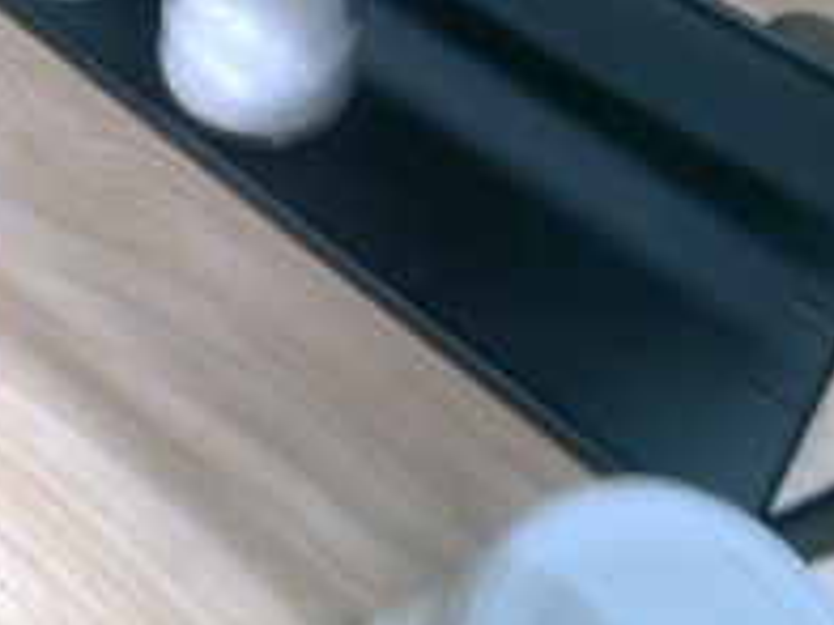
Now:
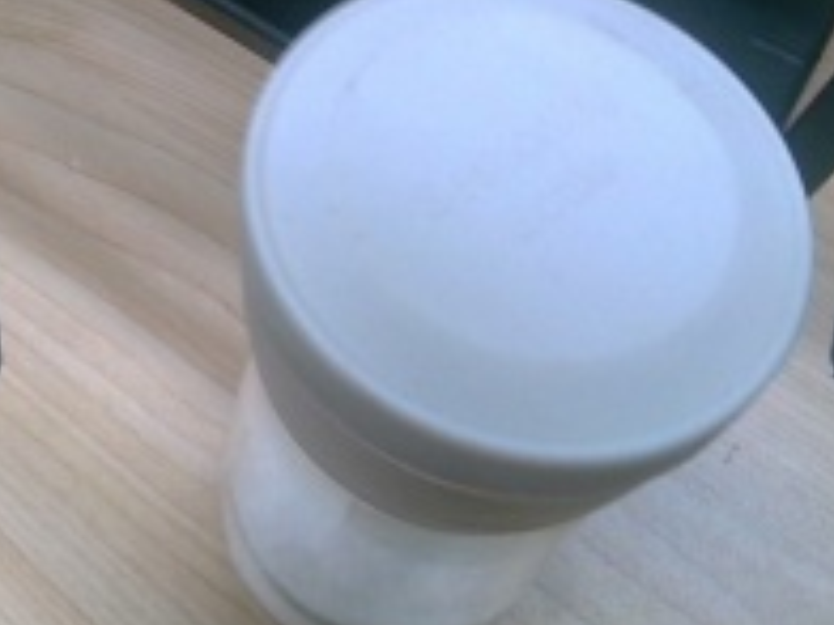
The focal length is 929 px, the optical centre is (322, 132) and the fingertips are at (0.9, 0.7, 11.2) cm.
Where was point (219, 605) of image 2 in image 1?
out of view
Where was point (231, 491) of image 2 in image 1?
out of view
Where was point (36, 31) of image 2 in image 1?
[144, 244]
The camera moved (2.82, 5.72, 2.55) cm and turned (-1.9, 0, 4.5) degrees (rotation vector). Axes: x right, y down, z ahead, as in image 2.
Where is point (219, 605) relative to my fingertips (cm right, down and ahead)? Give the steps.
Same point in image 1: out of view, so can't triangulate
Depth by eye ≈ 17.7 cm
Right of the camera = (x − centre x) × depth / focal length = (219 − 322) × 17.7 / 929 = -2.0 cm
Down from the camera = (y − centre y) × depth / focal length = (605 − 132) × 17.7 / 929 = 9.0 cm
Offset = (right, down, depth) − fingertips = (-2.0, 9.0, 17.7) − (0.9, 0.7, 11.2) = (-2.9, 8.3, 6.5) cm
Between the fingers? no
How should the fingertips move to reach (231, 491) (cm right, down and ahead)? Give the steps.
Same point in image 1: out of view, so can't triangulate
Depth by eye ≈ 17.5 cm
Right of the camera = (x − centre x) × depth / focal length = (231 − 322) × 17.5 / 929 = -1.7 cm
Down from the camera = (y − centre y) × depth / focal length = (491 − 132) × 17.5 / 929 = 6.8 cm
Offset = (right, down, depth) − fingertips = (-1.7, 6.8, 17.5) − (0.9, 0.7, 11.2) = (-2.6, 6.1, 6.3) cm
Between the fingers? no
